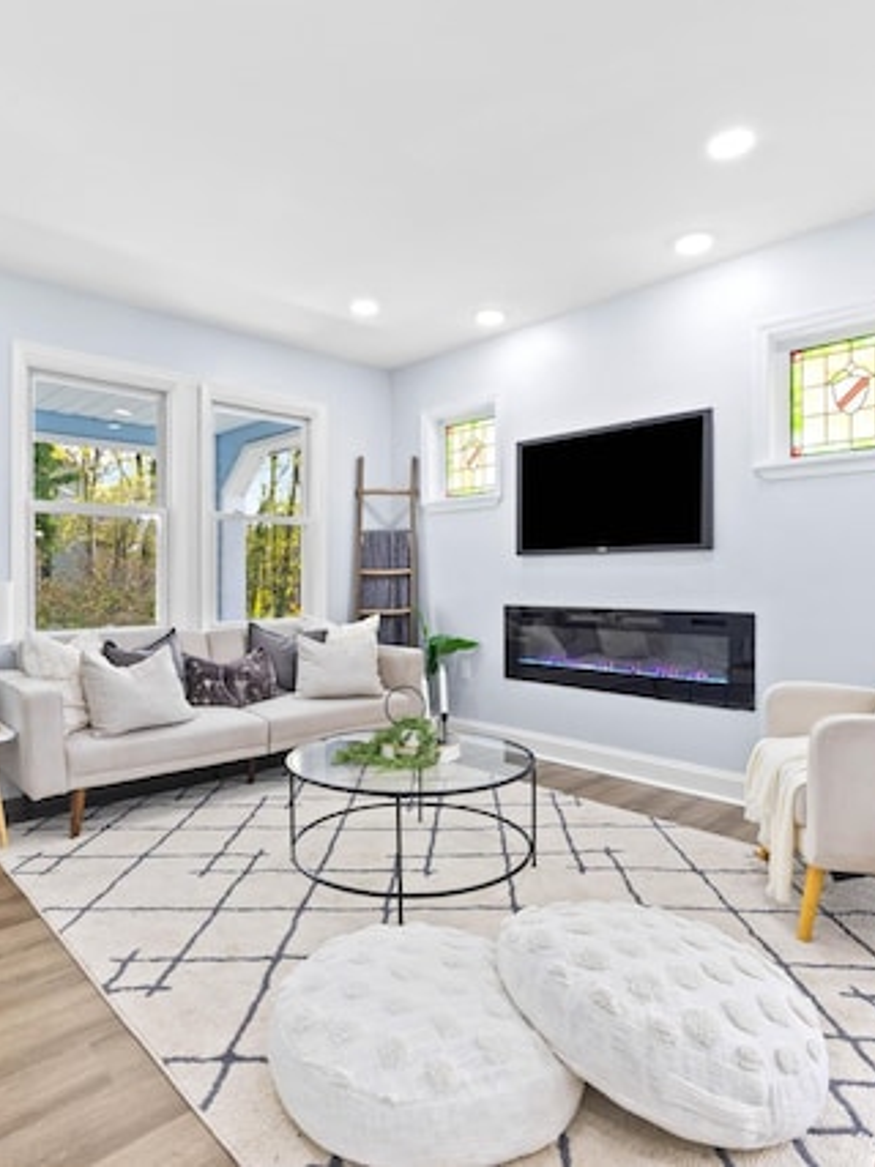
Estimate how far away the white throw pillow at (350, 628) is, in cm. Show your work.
Edges: (327, 629), (378, 629)
Physical size ≈ 29.7 cm
Size in pixels = 378 - 327 = 51 px
Focal length ≈ 770 px
Depth = focal length · physical size / size in pixels = 770 · 29.7 / 51 = 448.4 cm
